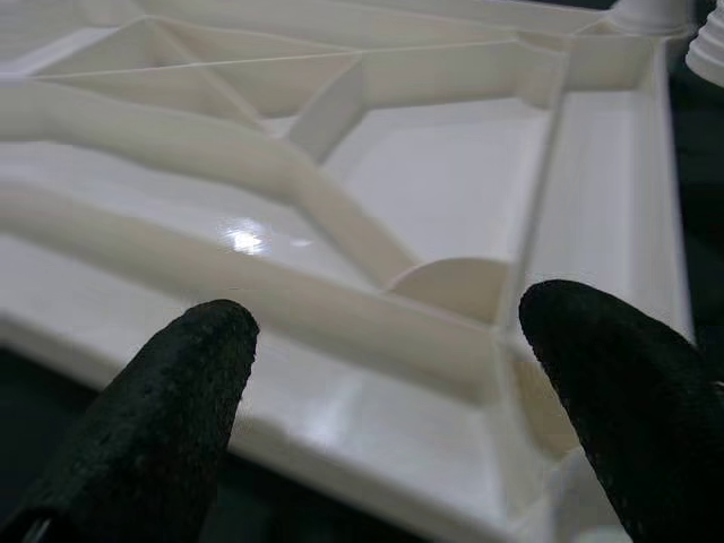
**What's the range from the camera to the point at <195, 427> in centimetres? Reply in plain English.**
It's 7 cm away.

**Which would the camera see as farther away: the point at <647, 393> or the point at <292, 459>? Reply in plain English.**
The point at <292, 459> is farther.

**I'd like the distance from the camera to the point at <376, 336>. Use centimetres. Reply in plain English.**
It's about 14 cm away.

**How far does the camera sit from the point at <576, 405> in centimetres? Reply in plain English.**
Close to 8 cm.

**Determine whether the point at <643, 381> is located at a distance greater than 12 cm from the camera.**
no

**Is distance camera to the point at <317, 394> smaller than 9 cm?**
no

